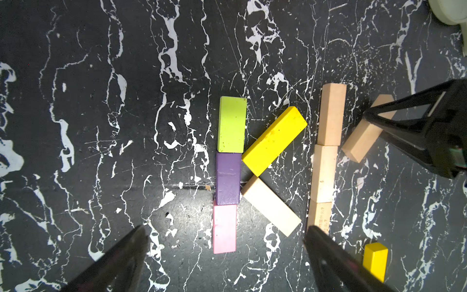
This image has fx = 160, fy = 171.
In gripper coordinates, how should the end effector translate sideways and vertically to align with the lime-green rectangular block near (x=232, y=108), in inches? right: 0.2 in / up: 1.4 in
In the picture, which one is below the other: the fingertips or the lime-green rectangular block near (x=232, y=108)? the fingertips
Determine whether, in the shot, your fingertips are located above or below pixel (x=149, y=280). above
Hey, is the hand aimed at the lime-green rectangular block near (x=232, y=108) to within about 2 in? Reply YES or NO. YES
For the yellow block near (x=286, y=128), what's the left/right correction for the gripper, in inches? right: 2.8 in
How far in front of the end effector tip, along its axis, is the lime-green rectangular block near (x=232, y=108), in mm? 121 mm
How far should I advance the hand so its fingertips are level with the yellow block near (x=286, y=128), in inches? 5.0 in
